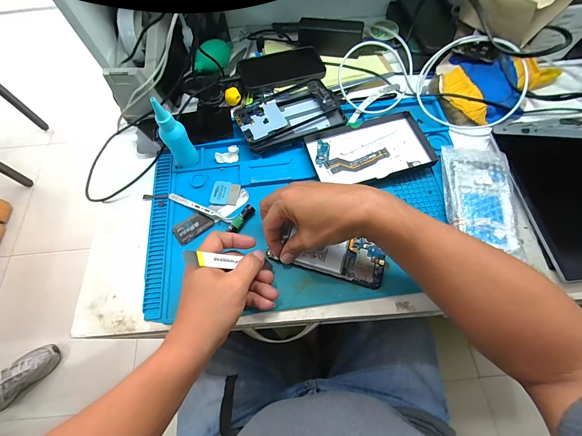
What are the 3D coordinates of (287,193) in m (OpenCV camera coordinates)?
(-0.004, -0.027, 0.303)

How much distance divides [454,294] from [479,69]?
1.412 ft

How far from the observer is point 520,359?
24.9 cm

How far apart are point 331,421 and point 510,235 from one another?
317mm

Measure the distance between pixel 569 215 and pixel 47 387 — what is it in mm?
1771

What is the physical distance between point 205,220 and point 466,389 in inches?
40.57

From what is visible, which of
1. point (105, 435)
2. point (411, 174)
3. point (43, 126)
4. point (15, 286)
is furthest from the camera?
point (43, 126)

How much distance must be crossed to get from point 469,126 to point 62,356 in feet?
4.823

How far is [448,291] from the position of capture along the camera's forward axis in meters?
0.264

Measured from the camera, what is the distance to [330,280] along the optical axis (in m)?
0.356

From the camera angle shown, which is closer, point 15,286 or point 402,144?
point 402,144

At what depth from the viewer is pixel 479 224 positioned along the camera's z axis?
1.193ft

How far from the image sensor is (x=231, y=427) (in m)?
0.418

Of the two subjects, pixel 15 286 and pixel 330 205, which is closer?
pixel 330 205

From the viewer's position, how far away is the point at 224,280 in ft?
0.938

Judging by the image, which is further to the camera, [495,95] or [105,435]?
[495,95]

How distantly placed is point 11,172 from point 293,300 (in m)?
1.558

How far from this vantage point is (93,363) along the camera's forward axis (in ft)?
3.528

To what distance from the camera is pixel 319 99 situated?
1.501 ft

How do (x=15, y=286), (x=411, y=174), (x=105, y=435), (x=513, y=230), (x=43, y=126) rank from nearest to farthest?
(x=105, y=435) → (x=513, y=230) → (x=411, y=174) → (x=15, y=286) → (x=43, y=126)

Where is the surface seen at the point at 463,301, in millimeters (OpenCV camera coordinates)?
(162, 79, 258)

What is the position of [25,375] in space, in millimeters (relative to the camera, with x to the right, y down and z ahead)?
(-919, 545, 938)

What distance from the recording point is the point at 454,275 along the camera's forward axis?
256mm
